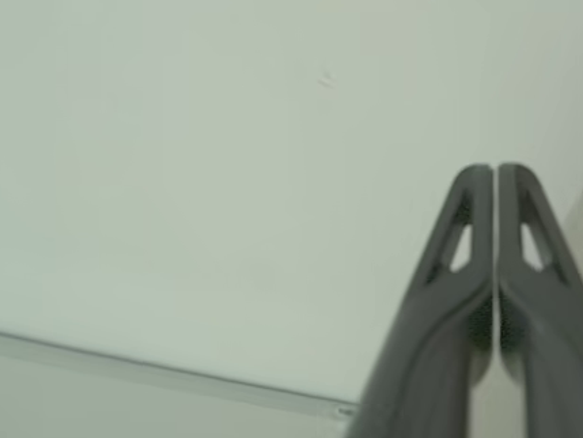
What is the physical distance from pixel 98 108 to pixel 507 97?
432 mm

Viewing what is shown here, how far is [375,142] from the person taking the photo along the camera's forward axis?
77.3cm

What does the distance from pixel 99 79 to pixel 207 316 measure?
0.382m

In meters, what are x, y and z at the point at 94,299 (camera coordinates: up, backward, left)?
(-0.102, -0.994, 0.246)

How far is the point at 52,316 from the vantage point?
1.034 meters

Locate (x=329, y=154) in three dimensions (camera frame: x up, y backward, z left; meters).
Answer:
(0.076, -0.806, -0.044)

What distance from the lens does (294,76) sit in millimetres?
751

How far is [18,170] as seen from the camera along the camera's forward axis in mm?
861

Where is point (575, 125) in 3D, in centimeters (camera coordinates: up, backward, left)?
(9.9, -67.6, -30.2)

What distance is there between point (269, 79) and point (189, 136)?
112 mm

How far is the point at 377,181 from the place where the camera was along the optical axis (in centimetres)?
81.1

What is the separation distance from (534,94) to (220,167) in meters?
0.374

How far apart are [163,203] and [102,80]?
17.4 centimetres

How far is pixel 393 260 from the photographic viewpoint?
0.886 meters

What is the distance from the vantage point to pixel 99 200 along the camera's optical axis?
2.853 feet

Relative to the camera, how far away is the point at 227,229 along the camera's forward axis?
89.3 cm

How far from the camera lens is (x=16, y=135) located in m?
0.823
